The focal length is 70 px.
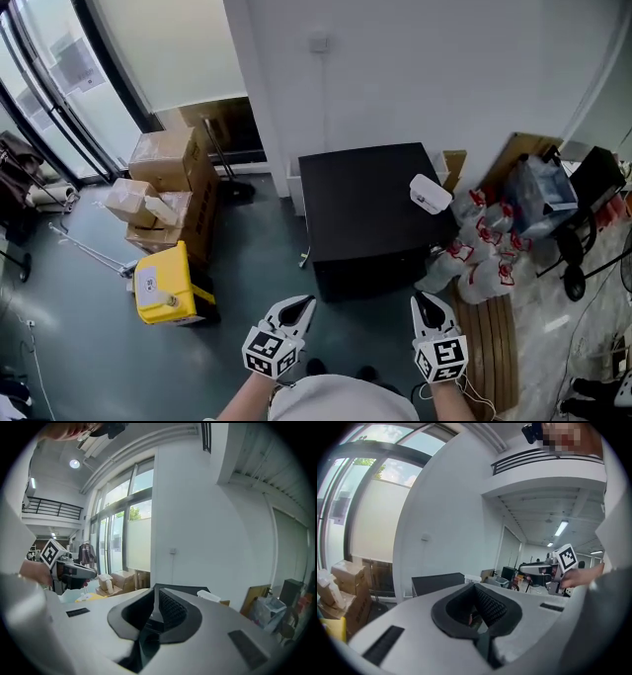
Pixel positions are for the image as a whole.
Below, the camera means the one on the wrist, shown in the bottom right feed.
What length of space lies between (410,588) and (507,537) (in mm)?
3338

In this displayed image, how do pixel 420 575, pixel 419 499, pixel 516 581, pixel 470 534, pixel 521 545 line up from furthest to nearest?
pixel 521 545
pixel 516 581
pixel 470 534
pixel 420 575
pixel 419 499

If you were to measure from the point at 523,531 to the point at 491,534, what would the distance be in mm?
3169

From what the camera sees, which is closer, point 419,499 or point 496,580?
point 419,499

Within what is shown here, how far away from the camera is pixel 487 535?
1.80 metres

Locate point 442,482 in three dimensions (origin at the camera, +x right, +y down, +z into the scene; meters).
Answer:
(-0.483, -0.983, 0.853)

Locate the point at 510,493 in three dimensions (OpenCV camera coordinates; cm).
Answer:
(89.3, -134.7, 147.3)

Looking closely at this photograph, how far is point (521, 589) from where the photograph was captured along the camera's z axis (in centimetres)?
293.7

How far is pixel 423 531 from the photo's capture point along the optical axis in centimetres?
84.8

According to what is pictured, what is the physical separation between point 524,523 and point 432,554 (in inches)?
139.59

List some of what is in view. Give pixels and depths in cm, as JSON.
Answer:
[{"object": "machine", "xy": [437, 581], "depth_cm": 64.3}]

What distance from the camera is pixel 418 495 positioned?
0.70m

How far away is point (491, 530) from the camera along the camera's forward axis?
1888 mm

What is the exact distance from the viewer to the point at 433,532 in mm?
948

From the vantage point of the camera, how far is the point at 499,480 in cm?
111.9

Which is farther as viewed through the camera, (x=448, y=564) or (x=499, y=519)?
(x=499, y=519)

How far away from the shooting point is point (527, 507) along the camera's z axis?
69.72 inches

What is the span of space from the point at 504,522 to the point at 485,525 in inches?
42.95
